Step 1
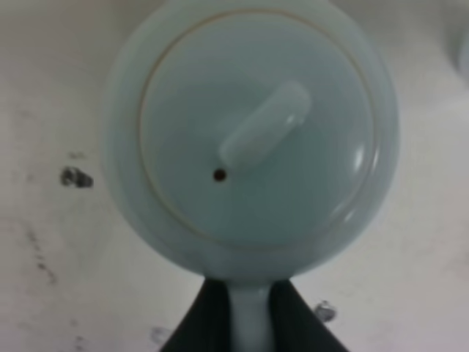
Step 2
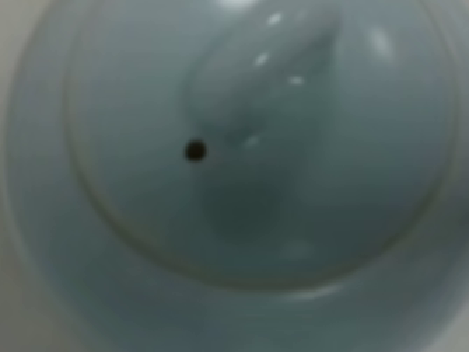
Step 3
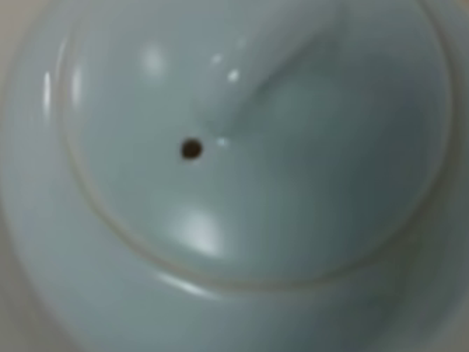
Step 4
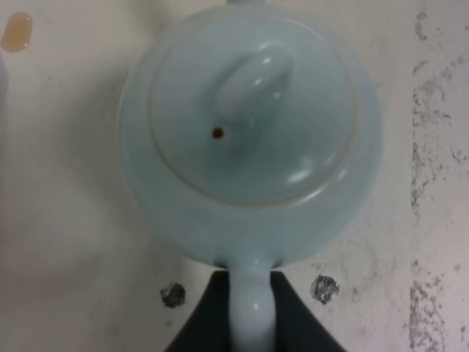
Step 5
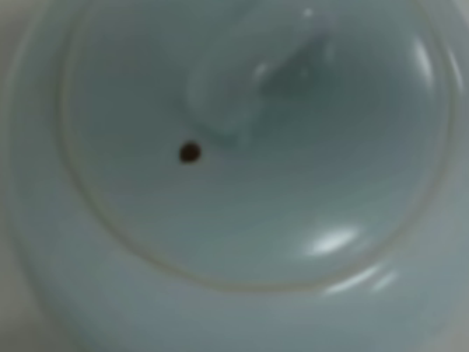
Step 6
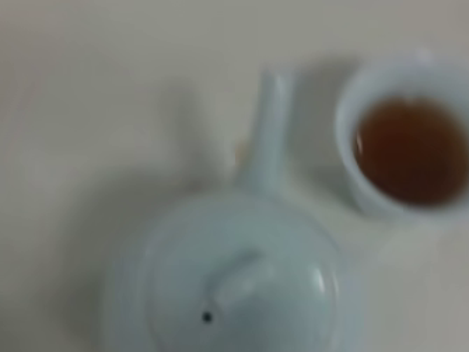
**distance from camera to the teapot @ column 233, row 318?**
0.204 m

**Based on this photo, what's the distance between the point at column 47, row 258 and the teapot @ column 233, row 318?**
0.099 m

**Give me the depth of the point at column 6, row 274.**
0.277 m

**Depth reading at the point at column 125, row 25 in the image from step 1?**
0.151 m

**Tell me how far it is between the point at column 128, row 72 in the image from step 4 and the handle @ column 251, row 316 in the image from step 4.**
0.134 m

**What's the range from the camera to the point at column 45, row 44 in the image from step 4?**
0.192 m

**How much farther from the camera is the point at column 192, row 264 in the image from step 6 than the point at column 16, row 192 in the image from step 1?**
0.049 m

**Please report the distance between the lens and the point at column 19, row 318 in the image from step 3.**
0.381 m

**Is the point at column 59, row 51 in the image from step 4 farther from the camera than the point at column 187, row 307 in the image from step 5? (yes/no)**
Yes

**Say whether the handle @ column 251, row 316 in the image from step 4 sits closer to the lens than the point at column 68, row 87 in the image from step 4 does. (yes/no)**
Yes

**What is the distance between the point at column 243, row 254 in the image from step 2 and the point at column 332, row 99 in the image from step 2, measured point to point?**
0.048 m

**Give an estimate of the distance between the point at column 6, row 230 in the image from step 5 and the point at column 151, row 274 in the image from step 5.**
0.079 m

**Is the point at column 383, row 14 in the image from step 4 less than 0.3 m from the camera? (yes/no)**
Yes

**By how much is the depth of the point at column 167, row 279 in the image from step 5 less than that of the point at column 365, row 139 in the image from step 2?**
0.098 m

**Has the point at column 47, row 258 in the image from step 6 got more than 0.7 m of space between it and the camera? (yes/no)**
No

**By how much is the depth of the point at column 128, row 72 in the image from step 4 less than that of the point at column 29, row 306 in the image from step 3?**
0.194 m

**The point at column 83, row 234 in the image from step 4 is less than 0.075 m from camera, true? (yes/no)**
No

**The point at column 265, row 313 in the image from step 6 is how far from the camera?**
0.205 m

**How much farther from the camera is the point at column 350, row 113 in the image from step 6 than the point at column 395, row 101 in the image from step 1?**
0.109 m

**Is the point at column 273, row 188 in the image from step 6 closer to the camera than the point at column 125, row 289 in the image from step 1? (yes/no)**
No

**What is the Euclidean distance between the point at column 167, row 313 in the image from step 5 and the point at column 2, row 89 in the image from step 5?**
0.103 m

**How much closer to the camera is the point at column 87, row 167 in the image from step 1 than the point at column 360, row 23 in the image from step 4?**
0.033 m

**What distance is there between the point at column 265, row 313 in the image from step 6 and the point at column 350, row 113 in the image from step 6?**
0.091 m

